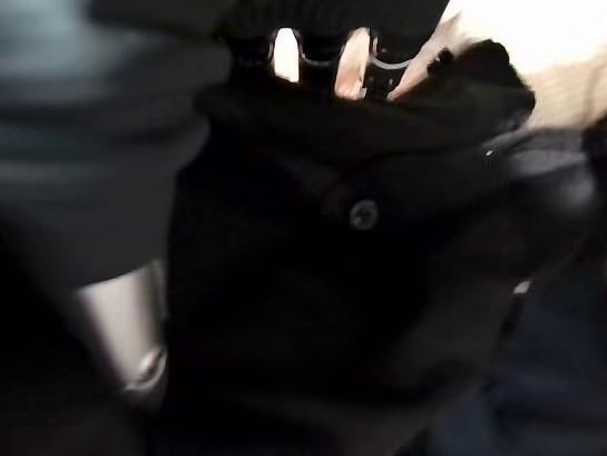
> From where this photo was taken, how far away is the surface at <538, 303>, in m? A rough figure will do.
0.20 meters
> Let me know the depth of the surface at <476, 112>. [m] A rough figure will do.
0.14 meters
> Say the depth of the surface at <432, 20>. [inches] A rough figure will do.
4 inches
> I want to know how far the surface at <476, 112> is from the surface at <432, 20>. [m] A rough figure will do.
0.05 meters
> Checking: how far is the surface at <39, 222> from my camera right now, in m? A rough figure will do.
0.05 meters
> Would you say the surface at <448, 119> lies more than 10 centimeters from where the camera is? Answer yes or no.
yes
